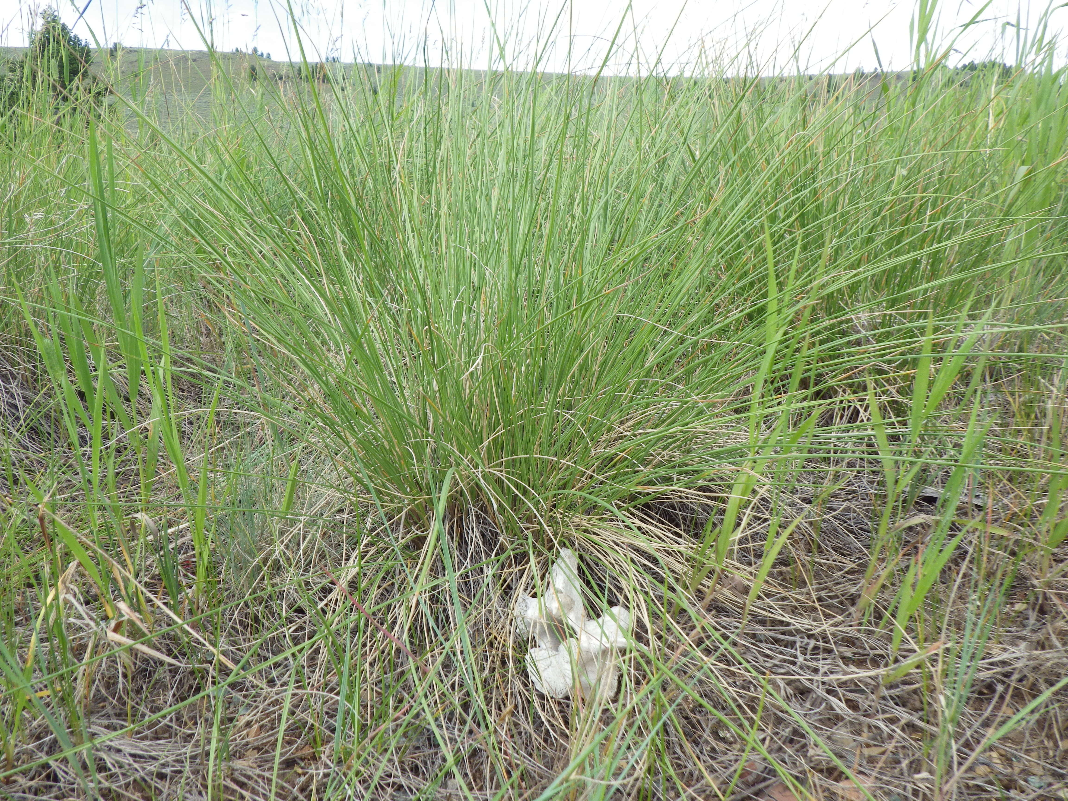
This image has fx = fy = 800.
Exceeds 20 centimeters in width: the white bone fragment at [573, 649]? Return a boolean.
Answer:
false
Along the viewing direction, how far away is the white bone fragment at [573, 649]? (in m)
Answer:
0.642 meters
